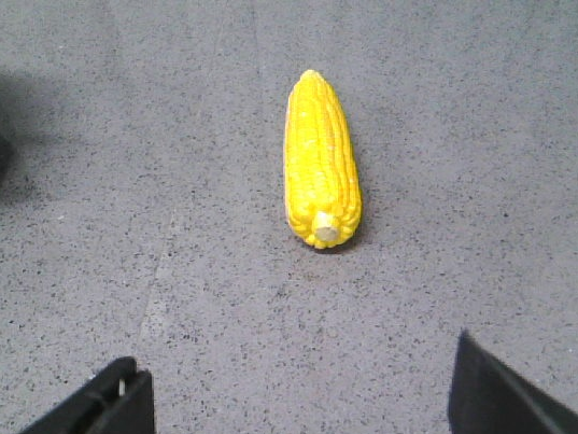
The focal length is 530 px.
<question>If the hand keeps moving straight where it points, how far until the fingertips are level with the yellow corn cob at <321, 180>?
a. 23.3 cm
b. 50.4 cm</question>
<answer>a</answer>
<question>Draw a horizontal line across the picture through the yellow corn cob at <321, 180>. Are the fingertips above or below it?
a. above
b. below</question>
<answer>b</answer>
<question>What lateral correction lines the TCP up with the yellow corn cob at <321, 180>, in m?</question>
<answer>right: 0.016 m</answer>
